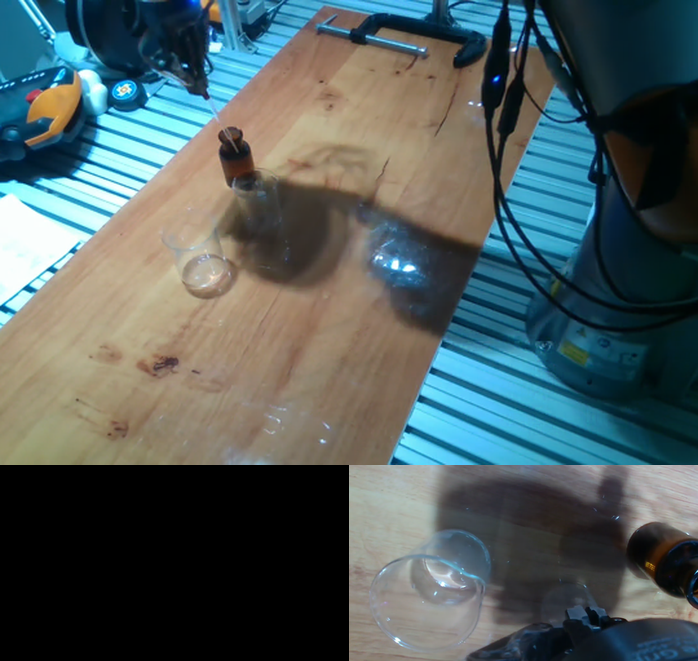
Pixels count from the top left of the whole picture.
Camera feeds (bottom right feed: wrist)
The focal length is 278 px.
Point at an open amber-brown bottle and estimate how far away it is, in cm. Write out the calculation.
Location: (676, 565)
Opposite edges: (667, 593), (696, 538)
Apparent span = √((696 - 667)² + (593 - 538)²) = 62 px
Real span ≈ 5.2 cm
Depth = focal length · real span / apparent span = 278 · 5.2 / 62 = 23.3 cm
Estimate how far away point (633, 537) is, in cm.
30.0
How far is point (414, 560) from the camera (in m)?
0.296
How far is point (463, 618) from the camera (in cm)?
32.2
